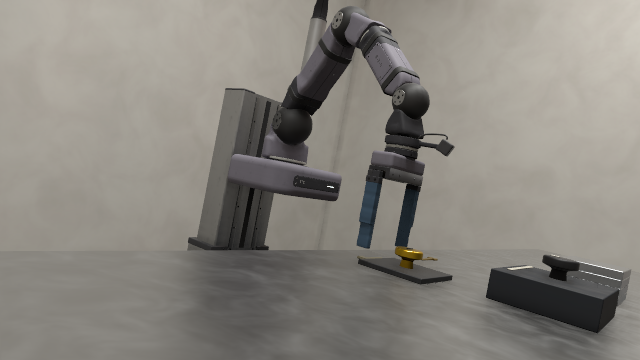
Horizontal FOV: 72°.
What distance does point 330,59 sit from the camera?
1.059 meters

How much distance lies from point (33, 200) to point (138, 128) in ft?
2.690

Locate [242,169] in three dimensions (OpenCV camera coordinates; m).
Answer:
(-0.200, -0.027, 1.147)

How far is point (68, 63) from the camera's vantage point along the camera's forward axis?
2.805 meters

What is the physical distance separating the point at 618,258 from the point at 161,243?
11.241 ft

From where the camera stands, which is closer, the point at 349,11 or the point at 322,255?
the point at 322,255

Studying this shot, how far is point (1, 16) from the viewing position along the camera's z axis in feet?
8.240

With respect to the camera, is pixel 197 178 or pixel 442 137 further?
pixel 442 137

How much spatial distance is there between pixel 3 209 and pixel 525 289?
2961mm

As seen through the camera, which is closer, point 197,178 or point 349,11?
point 349,11

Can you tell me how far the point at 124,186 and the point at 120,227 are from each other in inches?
11.86

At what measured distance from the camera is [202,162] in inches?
144.40

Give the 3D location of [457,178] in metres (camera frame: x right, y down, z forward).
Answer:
(1.258, -0.014, 4.056)

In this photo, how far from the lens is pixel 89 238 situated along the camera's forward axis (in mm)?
3064

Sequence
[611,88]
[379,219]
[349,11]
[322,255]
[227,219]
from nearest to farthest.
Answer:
[322,255] → [349,11] → [227,219] → [611,88] → [379,219]

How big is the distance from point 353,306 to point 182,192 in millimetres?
3250

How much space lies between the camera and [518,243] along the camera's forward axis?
366.1cm

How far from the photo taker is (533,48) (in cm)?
377.0

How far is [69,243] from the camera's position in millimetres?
2969

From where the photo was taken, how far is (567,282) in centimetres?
73.2

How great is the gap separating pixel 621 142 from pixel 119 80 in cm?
365.2

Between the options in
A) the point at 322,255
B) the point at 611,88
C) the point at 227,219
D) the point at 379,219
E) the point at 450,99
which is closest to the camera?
the point at 322,255

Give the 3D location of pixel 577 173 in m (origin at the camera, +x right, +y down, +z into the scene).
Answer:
(2.003, -0.051, 3.450)
